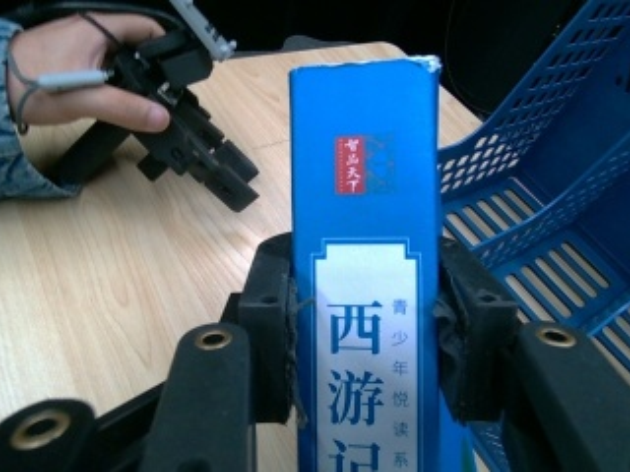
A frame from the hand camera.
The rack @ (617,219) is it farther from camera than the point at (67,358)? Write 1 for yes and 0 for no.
1
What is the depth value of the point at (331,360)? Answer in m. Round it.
0.08
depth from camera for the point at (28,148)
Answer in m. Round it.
0.37
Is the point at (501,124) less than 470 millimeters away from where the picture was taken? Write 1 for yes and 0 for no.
1
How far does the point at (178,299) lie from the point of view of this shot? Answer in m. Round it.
0.31
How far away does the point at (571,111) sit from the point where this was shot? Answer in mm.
396
